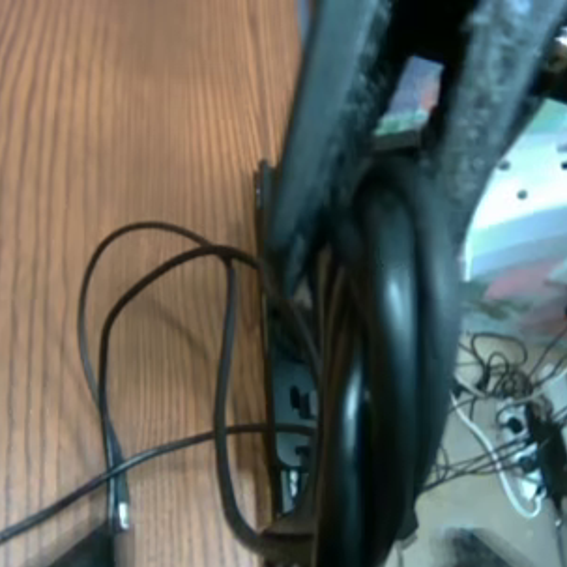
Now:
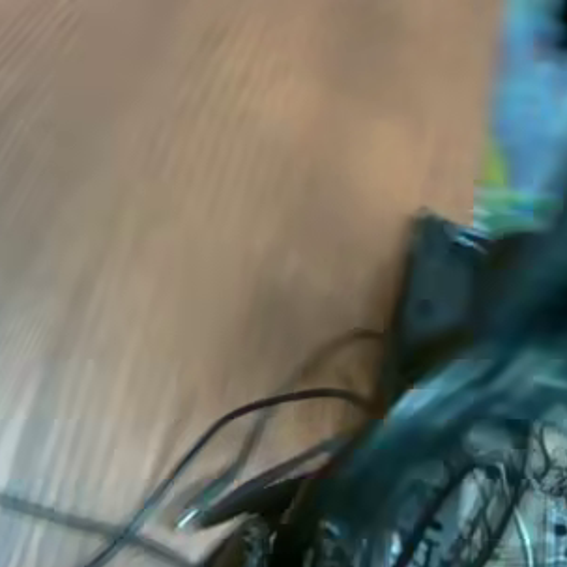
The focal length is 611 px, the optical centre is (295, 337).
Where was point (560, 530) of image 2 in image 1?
[515, 426]
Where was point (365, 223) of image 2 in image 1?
[208, 191]
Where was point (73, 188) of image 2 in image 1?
out of view
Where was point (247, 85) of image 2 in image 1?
[47, 89]
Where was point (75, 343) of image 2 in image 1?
out of view
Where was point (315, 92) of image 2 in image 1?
[120, 78]
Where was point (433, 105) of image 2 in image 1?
[244, 59]
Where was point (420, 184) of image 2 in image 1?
[252, 138]
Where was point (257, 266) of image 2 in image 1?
[109, 264]
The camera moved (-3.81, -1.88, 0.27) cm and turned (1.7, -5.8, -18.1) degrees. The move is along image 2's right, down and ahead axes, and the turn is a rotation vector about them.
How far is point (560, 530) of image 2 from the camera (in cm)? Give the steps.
Match in image 1: (515, 426)
Lens distortion: small
Corrected for the turn = (515, 426) rotated by (-1.7, 5.8, 18.1) degrees = (544, 525)
Disparity in x = 544 - 560 = -16 px
Pixels from centre = 544 - 295 = 249 px
Depth = (focal length * move right - pixels from centre * move ahead) / disparity = (611 * (-3.81) - 249 * 0.27) / (-16) = (-2327.91 - 67.23) / (-16) = -2395.14 / (-16) = 149.7 cm
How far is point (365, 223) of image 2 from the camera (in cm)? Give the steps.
Match in image 1: (208, 191)
Lens distortion: small
Corrected for the turn = (208, 191) rotated by (-1.7, 5.8, 18.1) degrees = (316, 201)
Disparity in x = 316 - 365 = -49 px
Pixels from centre = 316 - 295 = 21 px
Depth = (focal length * move right - pixels from centre * move ahead) / disparity = (611 * (-3.81) - 21 * 0.27) / (-49) = (-2327.91 - 5.67) / (-49) = -2333.58 / (-49) = 47.6 cm
